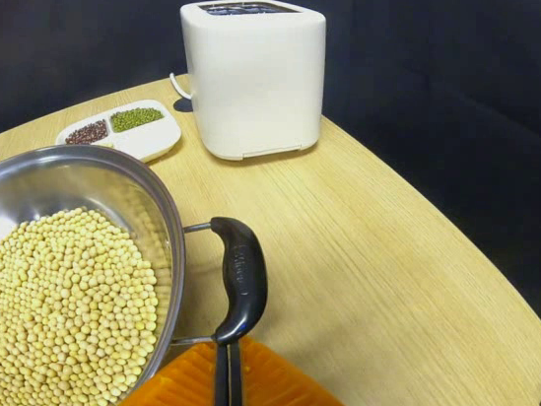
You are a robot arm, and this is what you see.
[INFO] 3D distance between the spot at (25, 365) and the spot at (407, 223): 0.31 m
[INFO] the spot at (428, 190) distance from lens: 0.69 m
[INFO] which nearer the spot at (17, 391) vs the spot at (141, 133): The spot at (17, 391)
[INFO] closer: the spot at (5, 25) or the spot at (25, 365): The spot at (25, 365)
